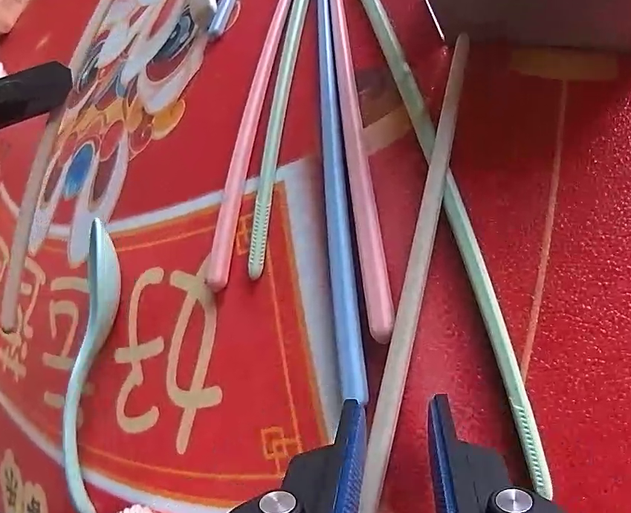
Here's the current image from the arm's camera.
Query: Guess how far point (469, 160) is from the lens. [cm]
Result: 14.4
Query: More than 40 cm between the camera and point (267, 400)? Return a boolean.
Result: False
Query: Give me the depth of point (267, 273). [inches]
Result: 6.8
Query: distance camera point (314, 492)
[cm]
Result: 8.1
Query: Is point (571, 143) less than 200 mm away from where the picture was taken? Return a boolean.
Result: True
